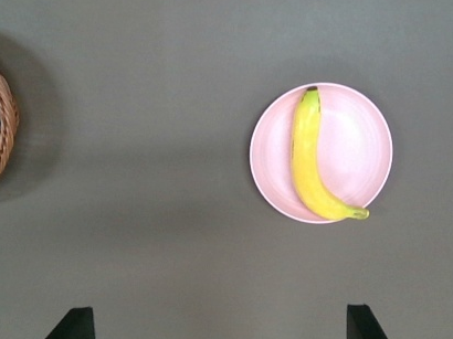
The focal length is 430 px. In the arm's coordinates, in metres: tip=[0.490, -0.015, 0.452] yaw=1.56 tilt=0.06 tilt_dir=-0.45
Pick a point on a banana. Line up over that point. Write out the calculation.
Banana: at (311, 189)
Going straight down, the gripper lands at: (247, 143)
Gap right in the picture ~ 0.088 m
Gap up in the picture ~ -0.059 m
Picture right, in the arm's axes = (cos(yaw), sin(yaw)) = (cos(1.56), sin(1.56)) = (0.011, 1.000)
Picture up, in the arm's axes = (-sin(yaw), cos(yaw)) = (-1.000, 0.011)
Move = gap right * picture right + gap up * picture up = 0.088 * (0.011, 1.000) + (-0.059) * (-1.000, 0.011) = (0.060, 0.087) m
Goal = tip + move = (0.490, -0.015) + (0.060, 0.087) = (0.550, 0.072) m
Length of the move = sqrt(0.060**2 + 0.087**2) = 0.106 m
Lined up already (within 0.02 m)? 0.106 >= 0.02, so no
